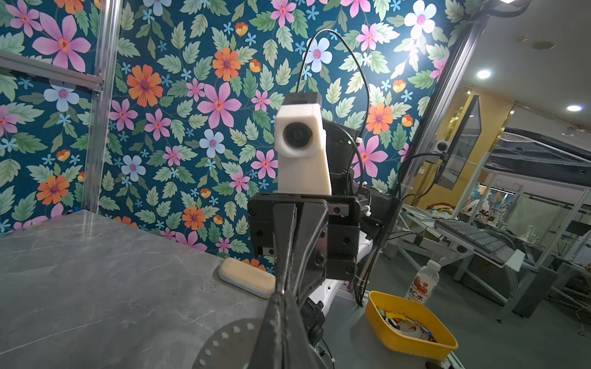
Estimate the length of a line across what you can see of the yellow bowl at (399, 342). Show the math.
Physical size ≈ 25.4 cm
Edge pixels: (367, 316), (454, 338)
Size in the image = √((454 − 367)² + (338 − 316)²) = 90 px
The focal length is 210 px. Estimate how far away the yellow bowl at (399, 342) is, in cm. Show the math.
Depth = focal length × physical size / size in the image = 210 × 25.4 / 90 = 59.3 cm
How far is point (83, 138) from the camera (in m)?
0.671
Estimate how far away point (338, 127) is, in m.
0.242
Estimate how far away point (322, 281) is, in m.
0.173
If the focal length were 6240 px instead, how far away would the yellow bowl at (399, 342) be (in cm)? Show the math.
Depth = focal length × physical size / size in the image = 6240 × 25.4 / 90 = 1761.1 cm
